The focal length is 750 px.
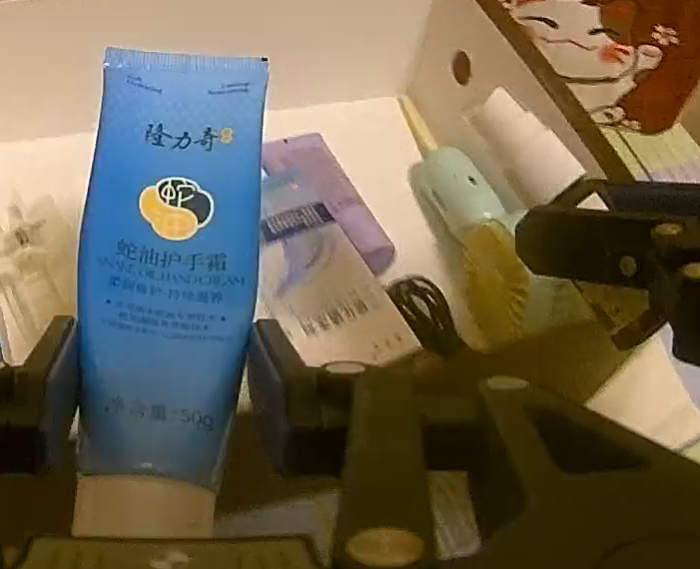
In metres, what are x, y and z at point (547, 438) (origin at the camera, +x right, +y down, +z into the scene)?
(0.027, 0.021, 0.095)

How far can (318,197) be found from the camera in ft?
1.227

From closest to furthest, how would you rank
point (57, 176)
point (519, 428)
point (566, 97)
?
point (519, 428) < point (566, 97) < point (57, 176)

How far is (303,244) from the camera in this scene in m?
0.355

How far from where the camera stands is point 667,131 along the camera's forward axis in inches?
20.94

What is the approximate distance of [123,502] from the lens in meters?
0.137

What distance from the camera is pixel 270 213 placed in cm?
36.0

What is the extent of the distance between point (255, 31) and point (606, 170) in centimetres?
20.7

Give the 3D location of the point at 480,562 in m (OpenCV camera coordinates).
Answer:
(0.013, 0.026, 0.066)

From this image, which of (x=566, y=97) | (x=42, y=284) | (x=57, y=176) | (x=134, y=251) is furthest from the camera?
(x=57, y=176)

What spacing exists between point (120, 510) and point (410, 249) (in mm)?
297

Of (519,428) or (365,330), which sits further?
(365,330)

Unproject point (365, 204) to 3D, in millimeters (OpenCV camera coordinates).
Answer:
(9, -43, 403)

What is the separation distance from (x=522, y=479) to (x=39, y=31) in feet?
1.155

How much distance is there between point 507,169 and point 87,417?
0.135 m

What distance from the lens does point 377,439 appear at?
0.091 meters

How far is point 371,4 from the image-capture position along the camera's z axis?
41.2 centimetres

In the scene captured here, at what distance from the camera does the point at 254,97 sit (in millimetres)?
183

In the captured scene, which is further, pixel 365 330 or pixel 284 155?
pixel 284 155

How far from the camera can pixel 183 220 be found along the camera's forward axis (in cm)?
16.4

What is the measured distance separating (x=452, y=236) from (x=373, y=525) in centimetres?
36.3

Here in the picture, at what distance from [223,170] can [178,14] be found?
236 millimetres
